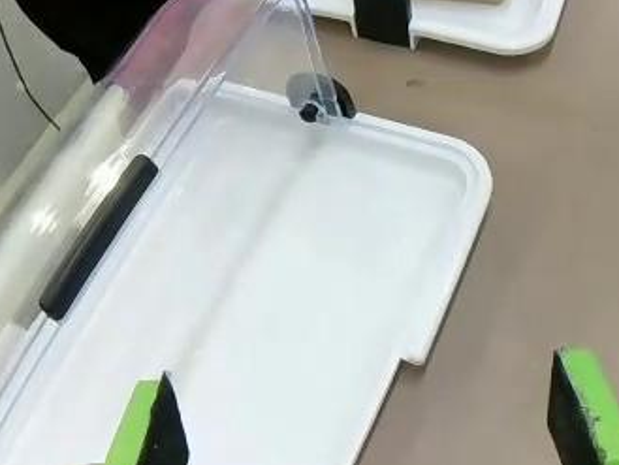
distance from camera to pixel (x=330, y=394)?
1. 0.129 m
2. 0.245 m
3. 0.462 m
3
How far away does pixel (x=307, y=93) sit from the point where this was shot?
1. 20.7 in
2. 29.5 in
1
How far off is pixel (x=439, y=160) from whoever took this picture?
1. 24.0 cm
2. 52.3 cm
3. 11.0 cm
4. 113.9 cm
2
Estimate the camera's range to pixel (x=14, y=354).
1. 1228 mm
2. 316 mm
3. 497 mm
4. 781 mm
2
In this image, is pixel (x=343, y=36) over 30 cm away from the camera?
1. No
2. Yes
2
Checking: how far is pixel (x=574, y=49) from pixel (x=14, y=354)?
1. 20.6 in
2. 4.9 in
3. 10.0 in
1
